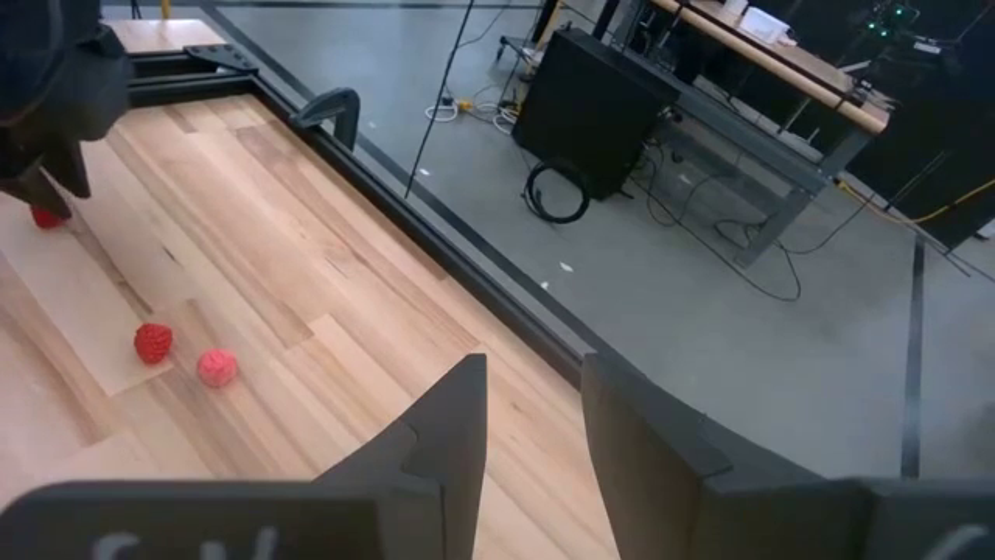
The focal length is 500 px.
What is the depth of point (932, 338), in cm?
276.4
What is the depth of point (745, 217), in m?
2.941
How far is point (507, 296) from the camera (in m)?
0.507
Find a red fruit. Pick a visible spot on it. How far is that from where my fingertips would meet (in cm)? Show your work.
Where the fingertips would meet: at (542, 368), depth ≈ 10.9 cm
Red fruit: at (153, 335), depth ≈ 34.5 cm
Ahead = object depth - fingertip depth = 34.5 - 10.9 = 23.6 cm
Right of the fingertips ≈ -24.6 cm
Down from the fingertips ≈ 1.8 cm
Distance = √(ahead² + right² + down²) = √(23.6² + (-24.6)² + 1.8²) = 34.1 cm
